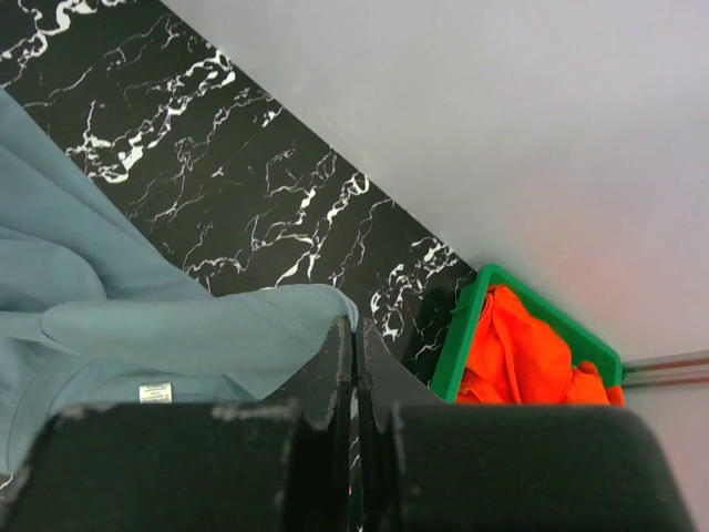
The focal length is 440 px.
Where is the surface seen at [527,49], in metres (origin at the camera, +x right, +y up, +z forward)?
(0.139, 0.182, 0.353)

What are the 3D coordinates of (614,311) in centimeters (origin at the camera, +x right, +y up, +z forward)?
(31.1, -5.0, 52.4)

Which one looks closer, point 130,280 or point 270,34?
point 130,280

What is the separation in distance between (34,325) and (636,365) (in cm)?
65.8

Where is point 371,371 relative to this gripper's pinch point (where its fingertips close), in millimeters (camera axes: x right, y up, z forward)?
(5, -3, -54)

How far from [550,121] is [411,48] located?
0.471 feet

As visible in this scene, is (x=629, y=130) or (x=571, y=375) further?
(x=571, y=375)

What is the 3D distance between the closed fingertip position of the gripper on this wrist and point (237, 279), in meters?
0.315

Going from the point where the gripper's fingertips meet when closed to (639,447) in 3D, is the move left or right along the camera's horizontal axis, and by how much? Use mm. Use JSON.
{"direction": "right", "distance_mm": 23}

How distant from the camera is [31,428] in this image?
32.3 centimetres

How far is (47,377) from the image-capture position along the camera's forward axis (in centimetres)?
33.6

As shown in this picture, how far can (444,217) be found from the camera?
0.544 metres

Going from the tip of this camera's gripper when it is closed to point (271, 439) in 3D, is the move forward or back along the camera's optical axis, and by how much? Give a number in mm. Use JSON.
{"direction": "back", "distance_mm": 117}

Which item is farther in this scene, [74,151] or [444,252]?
[444,252]

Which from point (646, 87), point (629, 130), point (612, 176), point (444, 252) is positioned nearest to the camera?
point (646, 87)

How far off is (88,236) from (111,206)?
0.041 metres

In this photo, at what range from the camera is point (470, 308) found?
49.0 centimetres

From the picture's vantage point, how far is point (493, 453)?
3.2 cm

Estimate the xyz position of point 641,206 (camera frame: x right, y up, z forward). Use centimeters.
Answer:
(26.8, 6.1, 40.7)

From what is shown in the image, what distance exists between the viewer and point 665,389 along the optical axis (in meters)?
0.532

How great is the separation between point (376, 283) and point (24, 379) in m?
0.339

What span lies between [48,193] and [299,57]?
28.1 cm

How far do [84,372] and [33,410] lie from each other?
0.041 meters

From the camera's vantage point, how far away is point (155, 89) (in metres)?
0.463

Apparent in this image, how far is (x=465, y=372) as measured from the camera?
495mm

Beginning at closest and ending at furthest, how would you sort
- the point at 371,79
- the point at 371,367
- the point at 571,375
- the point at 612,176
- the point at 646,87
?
the point at 371,367
the point at 646,87
the point at 612,176
the point at 371,79
the point at 571,375

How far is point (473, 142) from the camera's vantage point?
0.443m
